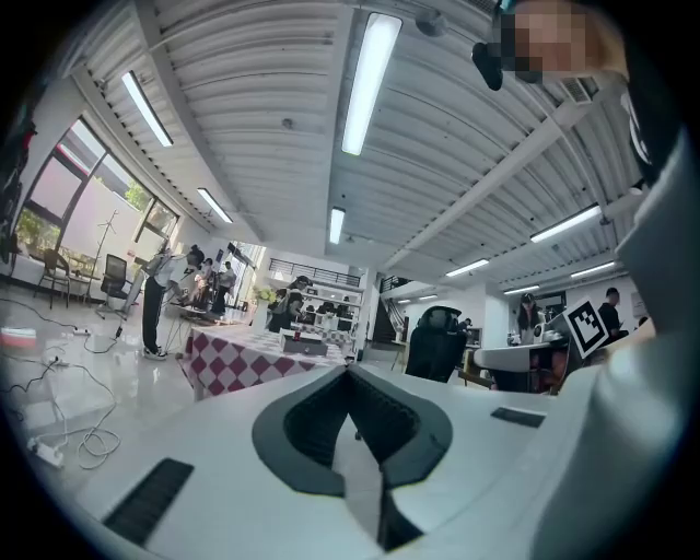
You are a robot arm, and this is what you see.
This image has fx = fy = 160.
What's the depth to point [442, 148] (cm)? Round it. around 145 centimetres
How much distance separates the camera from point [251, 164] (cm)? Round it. around 206 centimetres
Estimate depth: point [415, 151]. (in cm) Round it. around 159 centimetres
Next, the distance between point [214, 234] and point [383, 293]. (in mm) around 5895 millimetres
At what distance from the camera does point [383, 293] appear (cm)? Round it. around 576 centimetres
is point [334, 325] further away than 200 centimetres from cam yes
